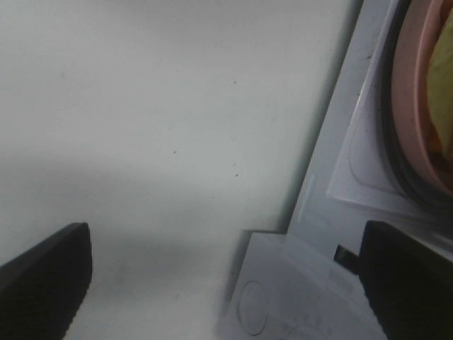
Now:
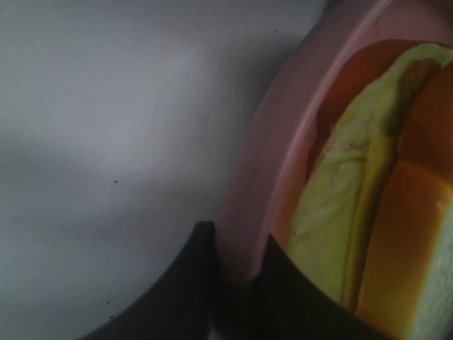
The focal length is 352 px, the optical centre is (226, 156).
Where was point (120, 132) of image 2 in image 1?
[234, 58]
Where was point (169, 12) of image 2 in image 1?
out of view
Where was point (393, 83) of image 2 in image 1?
out of view
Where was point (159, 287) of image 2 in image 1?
on the gripper
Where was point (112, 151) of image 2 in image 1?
[230, 71]
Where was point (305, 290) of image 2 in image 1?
on the gripper
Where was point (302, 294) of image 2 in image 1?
on the gripper
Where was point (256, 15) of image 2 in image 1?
out of view
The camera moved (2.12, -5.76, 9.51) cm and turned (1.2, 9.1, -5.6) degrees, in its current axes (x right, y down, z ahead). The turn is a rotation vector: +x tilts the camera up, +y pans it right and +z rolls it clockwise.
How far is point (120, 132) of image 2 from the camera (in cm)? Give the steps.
Same point in image 1: (234, 58)
Lens distortion: small
Without the rotation = (234, 58) rotated by (-1.2, -9.1, 5.6) degrees = (187, 64)
Shift in y = 64 - 132 = -68 px
Pixels from centre = 64 - 156 = -92 px
Depth = (focal length × move down - pixels from centre × move ahead) / shift = (352 × (-5.76) - (-92) × 9.51) / (-68) = (-2027.52 - (-874.92)) / (-68) = -1152.6 / (-68) = 16.9 cm
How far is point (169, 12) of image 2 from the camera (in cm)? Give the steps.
Same point in image 1: out of view, so can't triangulate
Estimated depth ≈ 17.0 cm
